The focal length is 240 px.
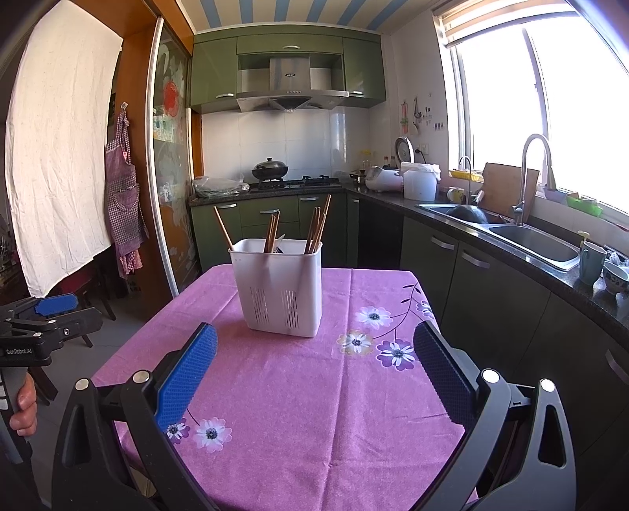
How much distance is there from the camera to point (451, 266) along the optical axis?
78.8 cm

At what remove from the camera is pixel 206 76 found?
4.826 ft

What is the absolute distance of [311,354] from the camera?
36.7cm

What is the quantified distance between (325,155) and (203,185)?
48.47 inches

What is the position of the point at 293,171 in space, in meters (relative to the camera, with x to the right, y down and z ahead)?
(-0.189, -0.869, 2.290)

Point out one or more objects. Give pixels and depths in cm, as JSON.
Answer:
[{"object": "pink-clothed counter", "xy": [298, 400], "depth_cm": 28.2}]

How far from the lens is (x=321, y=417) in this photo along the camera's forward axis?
257 millimetres

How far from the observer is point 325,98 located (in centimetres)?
178.3

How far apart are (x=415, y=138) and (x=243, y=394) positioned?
6.670 ft

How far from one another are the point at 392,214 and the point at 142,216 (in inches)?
57.27

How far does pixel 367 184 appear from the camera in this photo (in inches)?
64.22

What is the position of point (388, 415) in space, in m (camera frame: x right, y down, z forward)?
(0.096, 0.197, 0.248)

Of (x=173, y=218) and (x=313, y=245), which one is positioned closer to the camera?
(x=313, y=245)

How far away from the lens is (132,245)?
3.772 feet

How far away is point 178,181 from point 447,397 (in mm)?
1921

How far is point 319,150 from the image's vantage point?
2271 millimetres

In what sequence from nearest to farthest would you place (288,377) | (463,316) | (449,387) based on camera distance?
1. (449,387)
2. (288,377)
3. (463,316)

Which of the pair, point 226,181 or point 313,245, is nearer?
point 313,245
